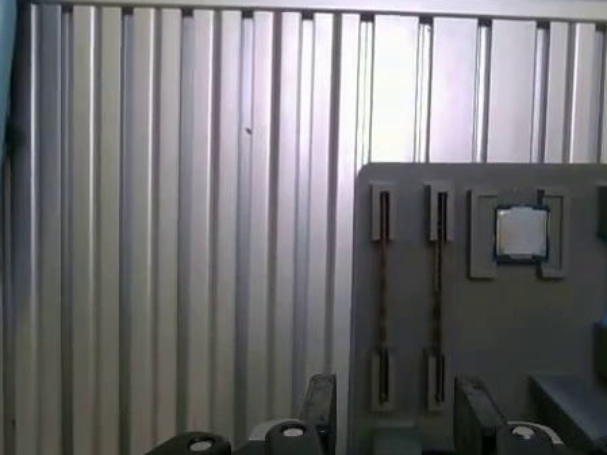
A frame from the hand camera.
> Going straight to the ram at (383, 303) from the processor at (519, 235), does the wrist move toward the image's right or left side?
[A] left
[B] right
A
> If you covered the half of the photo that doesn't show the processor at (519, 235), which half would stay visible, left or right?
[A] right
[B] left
A
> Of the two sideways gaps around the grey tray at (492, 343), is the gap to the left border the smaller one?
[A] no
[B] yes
A
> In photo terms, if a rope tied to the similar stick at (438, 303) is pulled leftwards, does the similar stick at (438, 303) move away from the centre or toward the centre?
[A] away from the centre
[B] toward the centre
B
